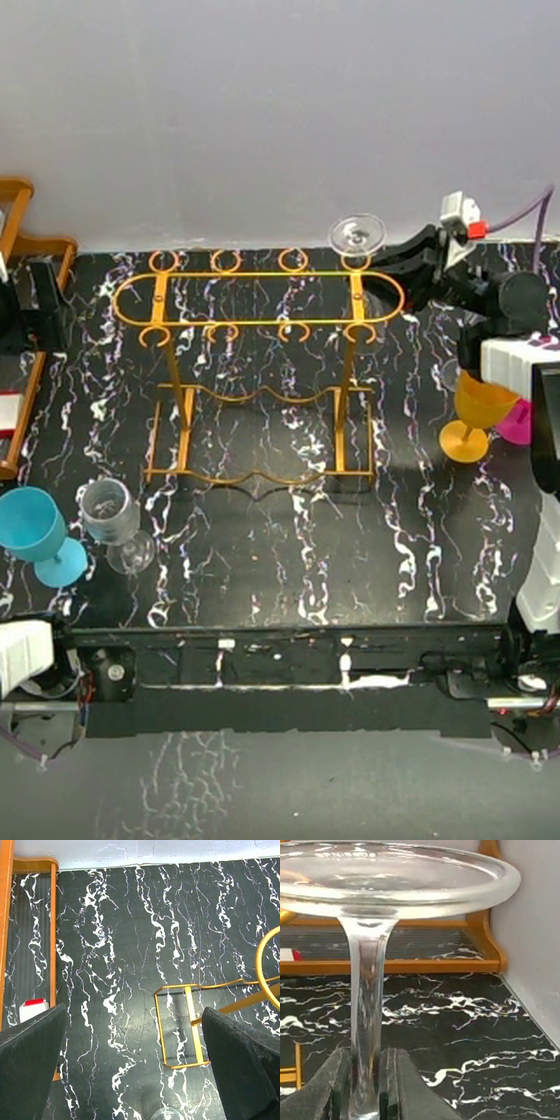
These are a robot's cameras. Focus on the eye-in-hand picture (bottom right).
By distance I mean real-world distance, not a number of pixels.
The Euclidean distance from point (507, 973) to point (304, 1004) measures 33.5 centimetres.
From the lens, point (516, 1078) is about 54.5 centimetres away.
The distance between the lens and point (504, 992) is 70.6 centimetres.
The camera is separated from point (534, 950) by 69.3 centimetres.
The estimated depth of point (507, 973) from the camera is 74.8 centimetres.
